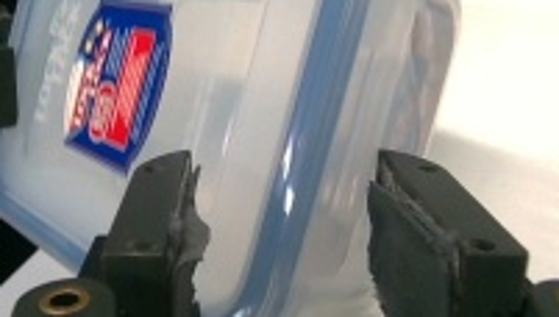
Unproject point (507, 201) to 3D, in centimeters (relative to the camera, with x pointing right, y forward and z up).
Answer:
(13.6, 37.4, -2.6)

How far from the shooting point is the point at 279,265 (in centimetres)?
9.3

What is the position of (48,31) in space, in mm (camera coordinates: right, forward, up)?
(-76, 194, 42)

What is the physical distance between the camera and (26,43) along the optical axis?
20.2 centimetres

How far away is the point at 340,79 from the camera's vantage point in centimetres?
9.3

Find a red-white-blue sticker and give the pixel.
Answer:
(118, 84)

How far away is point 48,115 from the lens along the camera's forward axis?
0.190 m

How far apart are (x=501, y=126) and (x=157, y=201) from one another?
1.204ft

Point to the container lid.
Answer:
(201, 70)

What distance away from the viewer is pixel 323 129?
93 millimetres

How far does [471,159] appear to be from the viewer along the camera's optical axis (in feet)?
1.323

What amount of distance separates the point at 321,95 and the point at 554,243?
0.967 feet

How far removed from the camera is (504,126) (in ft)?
1.336

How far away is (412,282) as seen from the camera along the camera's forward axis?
84 millimetres
